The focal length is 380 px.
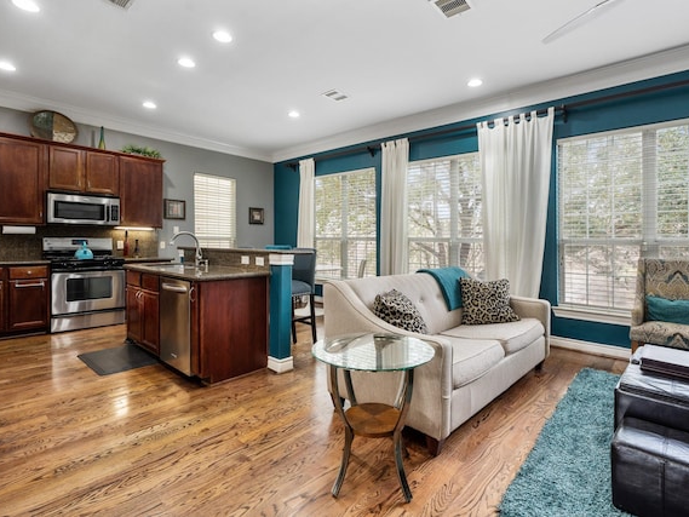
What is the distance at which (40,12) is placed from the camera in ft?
9.49

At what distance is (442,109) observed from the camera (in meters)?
4.86

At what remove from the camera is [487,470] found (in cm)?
190

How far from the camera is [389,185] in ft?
17.5

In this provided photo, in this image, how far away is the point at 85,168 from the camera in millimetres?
4967

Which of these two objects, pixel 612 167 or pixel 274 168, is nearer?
pixel 612 167

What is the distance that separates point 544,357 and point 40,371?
442 centimetres

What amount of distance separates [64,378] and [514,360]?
3604mm

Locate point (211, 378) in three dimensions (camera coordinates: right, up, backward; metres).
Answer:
(-1.07, -0.96, -3.04)

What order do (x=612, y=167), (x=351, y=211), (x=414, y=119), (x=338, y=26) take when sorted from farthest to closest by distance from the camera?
(x=351, y=211)
(x=414, y=119)
(x=612, y=167)
(x=338, y=26)

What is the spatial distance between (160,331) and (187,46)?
2548 millimetres

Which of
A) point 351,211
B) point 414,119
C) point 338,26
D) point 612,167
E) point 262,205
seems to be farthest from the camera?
point 262,205

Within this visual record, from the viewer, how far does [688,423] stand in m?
1.65

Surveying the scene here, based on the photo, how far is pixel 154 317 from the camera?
11.6ft

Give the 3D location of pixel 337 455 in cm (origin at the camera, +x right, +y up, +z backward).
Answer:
(-4, -107, -203)

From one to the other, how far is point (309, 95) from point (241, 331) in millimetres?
2875

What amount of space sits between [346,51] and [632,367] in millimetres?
3262

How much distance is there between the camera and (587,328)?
153 inches

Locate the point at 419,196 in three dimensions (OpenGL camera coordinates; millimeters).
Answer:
(1046, 858, -5188)

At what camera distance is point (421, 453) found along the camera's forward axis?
2061mm

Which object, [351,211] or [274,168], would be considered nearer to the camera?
[351,211]

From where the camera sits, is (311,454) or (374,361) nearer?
(374,361)

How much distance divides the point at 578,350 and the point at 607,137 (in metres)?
2.22
